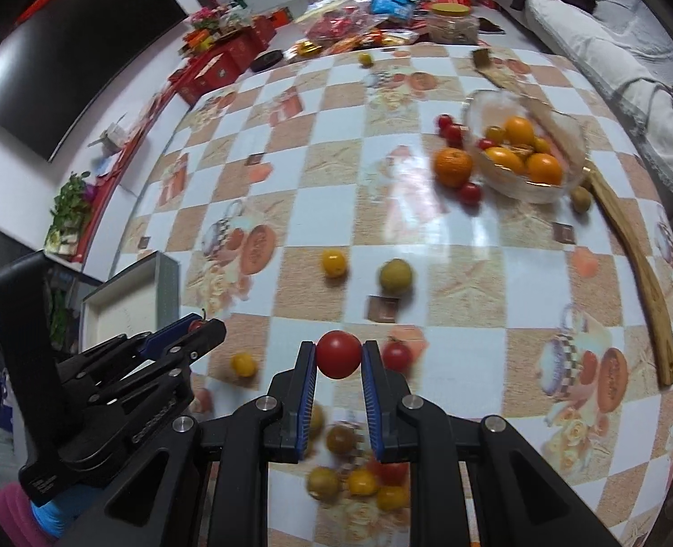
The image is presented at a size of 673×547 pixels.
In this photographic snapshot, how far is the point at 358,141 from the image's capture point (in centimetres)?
27.5

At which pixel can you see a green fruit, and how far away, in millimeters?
(396, 276), 189 millimeters

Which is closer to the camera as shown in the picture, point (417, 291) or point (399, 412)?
point (399, 412)

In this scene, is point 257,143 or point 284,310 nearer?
point 284,310

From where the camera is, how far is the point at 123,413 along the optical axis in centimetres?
8.4

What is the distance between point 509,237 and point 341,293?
148 mm

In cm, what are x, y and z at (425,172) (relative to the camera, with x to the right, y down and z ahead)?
(8.3, -9.5, 23.7)

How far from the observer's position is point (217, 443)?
0.060 meters

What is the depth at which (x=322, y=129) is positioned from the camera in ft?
0.987

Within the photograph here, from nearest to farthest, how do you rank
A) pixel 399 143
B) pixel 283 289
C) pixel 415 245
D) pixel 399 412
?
pixel 399 412 → pixel 415 245 → pixel 283 289 → pixel 399 143

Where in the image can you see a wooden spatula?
(644, 289)

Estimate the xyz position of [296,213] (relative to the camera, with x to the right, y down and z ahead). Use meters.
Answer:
(-0.038, -0.058, 0.263)

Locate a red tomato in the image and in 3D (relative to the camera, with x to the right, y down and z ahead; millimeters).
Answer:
[338,353], at (1, 33, 109)

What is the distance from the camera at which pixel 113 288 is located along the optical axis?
30.0 cm

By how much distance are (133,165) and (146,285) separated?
5.093ft

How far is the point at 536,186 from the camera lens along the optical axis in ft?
0.507

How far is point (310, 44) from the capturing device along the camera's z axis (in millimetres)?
626

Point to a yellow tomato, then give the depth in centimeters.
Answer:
(333, 262), 21.4 centimeters

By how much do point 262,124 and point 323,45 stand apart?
0.536 m

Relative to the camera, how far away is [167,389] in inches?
4.19

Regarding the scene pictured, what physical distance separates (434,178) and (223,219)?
22.9 centimetres
